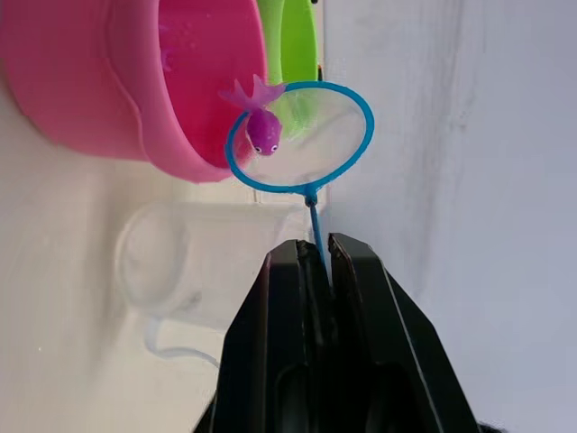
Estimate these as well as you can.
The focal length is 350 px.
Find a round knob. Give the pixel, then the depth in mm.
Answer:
I can't tell, because I don't see any round knob.
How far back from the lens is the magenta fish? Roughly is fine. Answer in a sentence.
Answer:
The magenta fish sits about 174 mm away.
